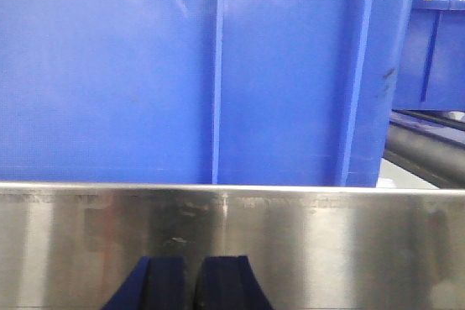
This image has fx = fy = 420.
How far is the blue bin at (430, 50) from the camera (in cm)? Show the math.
Actual span ≈ 16.9 cm
Opposite edges: (428, 109), (432, 0)
Span in the image = √((432 − 428)² + (109 − 0)²) = 109 px
Distance from the camera = focal length × actual span ÷ span in the image = 420 × 16.9 ÷ 109 = 65.1 cm
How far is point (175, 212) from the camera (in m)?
0.213
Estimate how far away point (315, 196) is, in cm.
21.1
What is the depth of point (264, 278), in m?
0.215
